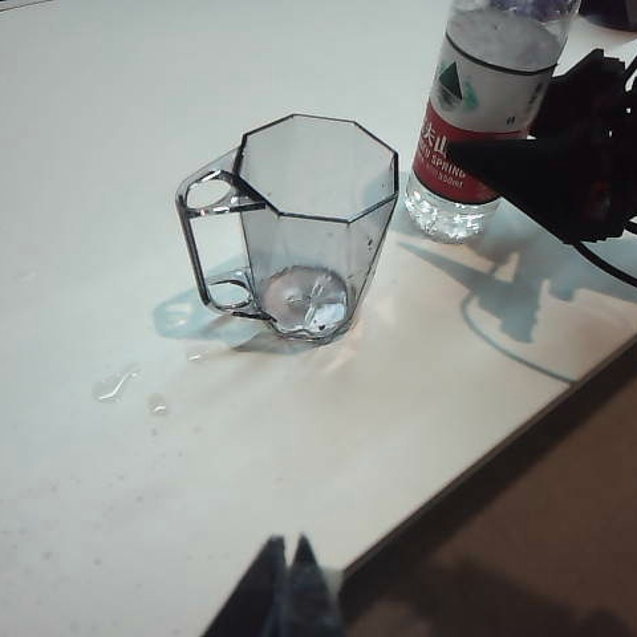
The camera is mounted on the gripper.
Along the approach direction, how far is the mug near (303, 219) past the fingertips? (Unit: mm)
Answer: 186 millimetres
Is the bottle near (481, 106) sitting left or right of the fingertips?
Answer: right
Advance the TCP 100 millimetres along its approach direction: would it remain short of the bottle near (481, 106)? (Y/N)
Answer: Y
